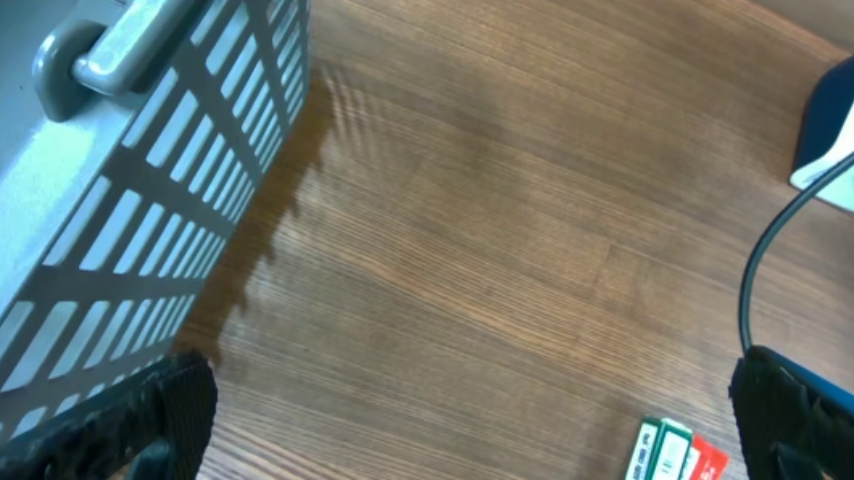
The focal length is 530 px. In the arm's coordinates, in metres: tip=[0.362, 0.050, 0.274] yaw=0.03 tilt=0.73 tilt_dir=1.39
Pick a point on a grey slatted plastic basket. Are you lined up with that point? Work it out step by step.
Grey slatted plastic basket: pixel (132, 58)
Spot straight below the gripper: (398, 338)
Offset right in the image ≈ -0.074 m
Offset up in the image ≈ 0.066 m
Image right, in the arm's axes = (cos(yaw), sin(yaw)) = (cos(0.03), sin(0.03)) = (1.000, 0.030)
Image up, in the arm's axes = (-sin(yaw), cos(yaw)) = (-0.030, 1.000)
Move = offset right · image right + offset up · image up = -0.074 · (1.000, 0.030) + 0.066 · (-0.030, 1.000) = (-0.076, 0.064) m
Target = tip + move = (0.362, 0.050) + (-0.076, 0.064) = (0.286, 0.114) m
Length of the move = √((-0.076)² + 0.064²) = 0.099 m
Lined up (within 0.02 m)? 0.099 ≥ 0.02, so no
